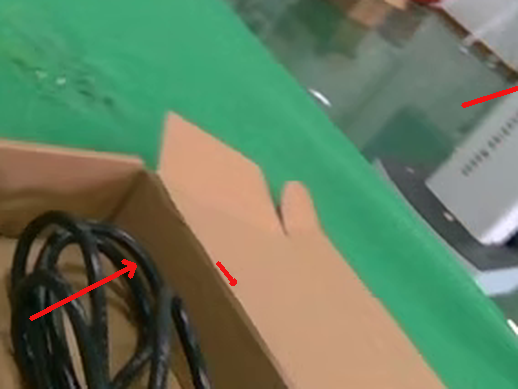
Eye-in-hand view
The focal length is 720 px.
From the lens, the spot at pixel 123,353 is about 0.3m away.
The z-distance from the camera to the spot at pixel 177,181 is 0.4m.
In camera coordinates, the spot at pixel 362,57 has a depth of 4.5m.
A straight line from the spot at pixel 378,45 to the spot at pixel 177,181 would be 4.9m long.
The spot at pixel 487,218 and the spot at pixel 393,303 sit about 1.9m from each other.
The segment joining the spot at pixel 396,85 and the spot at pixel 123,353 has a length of 4.3m.
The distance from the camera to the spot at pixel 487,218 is 2.3m.
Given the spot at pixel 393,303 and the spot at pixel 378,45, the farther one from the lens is the spot at pixel 378,45.
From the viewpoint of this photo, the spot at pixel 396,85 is 4.5m away.
